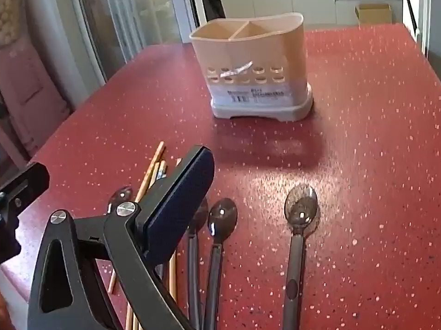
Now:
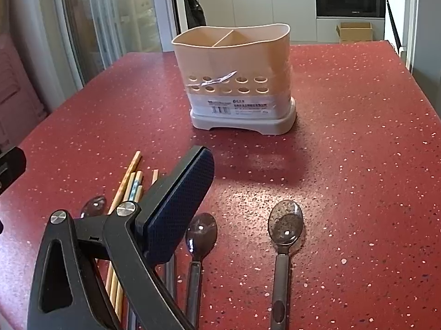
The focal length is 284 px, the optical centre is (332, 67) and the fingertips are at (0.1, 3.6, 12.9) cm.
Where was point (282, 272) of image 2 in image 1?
[296, 252]
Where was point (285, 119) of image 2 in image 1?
[302, 105]
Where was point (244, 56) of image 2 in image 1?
[260, 47]
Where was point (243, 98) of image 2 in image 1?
[260, 87]
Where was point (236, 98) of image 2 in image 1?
[254, 87]
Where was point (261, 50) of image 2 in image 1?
[276, 40]
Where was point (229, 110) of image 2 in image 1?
[247, 98]
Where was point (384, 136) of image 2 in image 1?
[397, 120]
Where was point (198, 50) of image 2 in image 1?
[215, 43]
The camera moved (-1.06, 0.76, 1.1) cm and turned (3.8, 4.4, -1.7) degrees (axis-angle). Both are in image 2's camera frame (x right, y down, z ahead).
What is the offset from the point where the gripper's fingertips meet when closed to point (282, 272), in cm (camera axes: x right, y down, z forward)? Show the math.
In image 1: (296, 252)
Lens distortion: too large to triangulate
Estimated depth ≈ 18.2 cm
Right of the camera ≈ -4.0 cm
Down from the camera ≈ 16.4 cm
From the fingertips = (right, down, depth) - fingertips = (-4.0, 16.4, 18.2) - (0.1, 3.6, 12.9) = (-4.1, 12.8, 5.3) cm
If I closed now, would that point be between the fingertips? no
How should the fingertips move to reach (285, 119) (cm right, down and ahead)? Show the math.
In image 1: (302, 105)
Lens distortion: small
Without the rotation = (302, 105) rotated by (-3.8, -4.4, 1.7) degrees = (278, 124)
Disparity in x = 278 - 285 = -7 px, too small to triangulate
Estimated depth ≈ 36.4 cm
Right of the camera ≈ -6.2 cm
Down from the camera ≈ 6.7 cm
From the fingertips = (right, down, depth) - fingertips = (-6.2, 6.7, 36.4) - (0.1, 3.6, 12.9) = (-6.3, 3.1, 23.5) cm
If I closed now, would that point be between the fingertips? no
